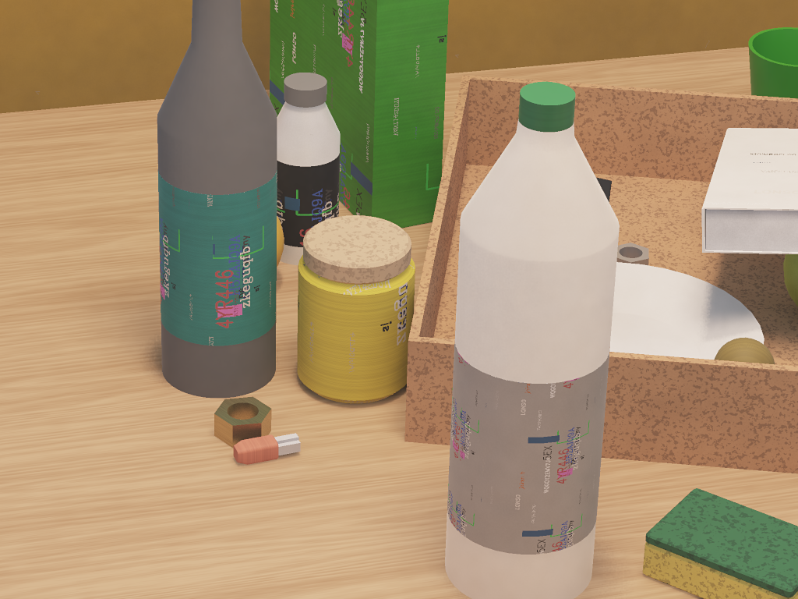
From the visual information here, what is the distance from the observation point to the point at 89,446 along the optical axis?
167.0cm

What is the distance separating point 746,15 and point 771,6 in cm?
2.4

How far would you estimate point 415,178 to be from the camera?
1.920 meters

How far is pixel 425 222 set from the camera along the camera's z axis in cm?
194.3

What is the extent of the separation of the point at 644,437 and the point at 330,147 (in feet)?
1.097

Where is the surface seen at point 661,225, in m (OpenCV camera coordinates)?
(0.194, -0.054, 1.945)

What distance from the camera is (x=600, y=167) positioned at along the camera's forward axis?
2.013m

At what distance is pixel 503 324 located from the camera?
144.1cm

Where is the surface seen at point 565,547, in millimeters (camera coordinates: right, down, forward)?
(96, 143, 1517)

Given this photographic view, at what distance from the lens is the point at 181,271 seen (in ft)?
5.528

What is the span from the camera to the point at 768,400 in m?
1.642

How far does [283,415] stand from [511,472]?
0.867ft

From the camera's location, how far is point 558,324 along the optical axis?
1437 millimetres

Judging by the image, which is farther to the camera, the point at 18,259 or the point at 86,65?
the point at 86,65

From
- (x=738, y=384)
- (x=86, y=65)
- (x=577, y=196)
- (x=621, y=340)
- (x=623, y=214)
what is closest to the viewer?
(x=577, y=196)

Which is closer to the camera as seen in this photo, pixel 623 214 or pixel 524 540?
pixel 524 540

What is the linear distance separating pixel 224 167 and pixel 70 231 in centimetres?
30.8
